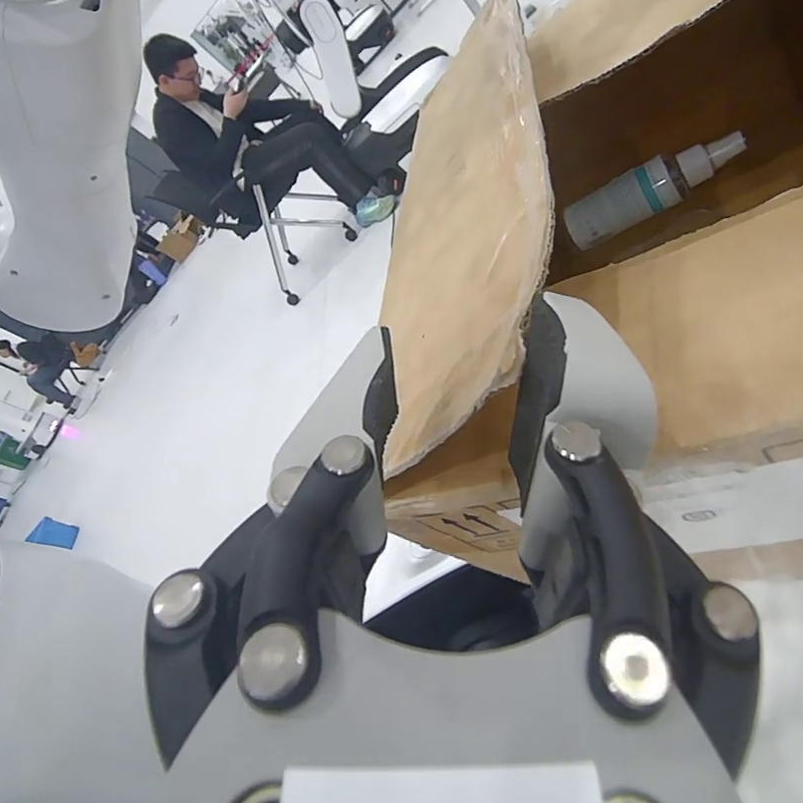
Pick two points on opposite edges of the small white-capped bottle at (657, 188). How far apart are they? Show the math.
Physical size ≈ 3.0 cm
Edge pixels: (645, 163), (667, 207)
Size in pixels = √((667 − 645)² + (207 − 163)²) = 49 px
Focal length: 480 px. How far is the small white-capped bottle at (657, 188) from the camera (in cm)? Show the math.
Depth = focal length × physical size ÷ size in pixels = 480 × 3.0 ÷ 49 = 29.4 cm
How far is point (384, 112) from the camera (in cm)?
215.1
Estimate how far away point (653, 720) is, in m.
0.05
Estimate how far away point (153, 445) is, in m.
2.69
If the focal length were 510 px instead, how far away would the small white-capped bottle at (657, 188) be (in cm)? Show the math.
Depth = focal length × physical size ÷ size in pixels = 510 × 3.0 ÷ 49 = 31.2 cm
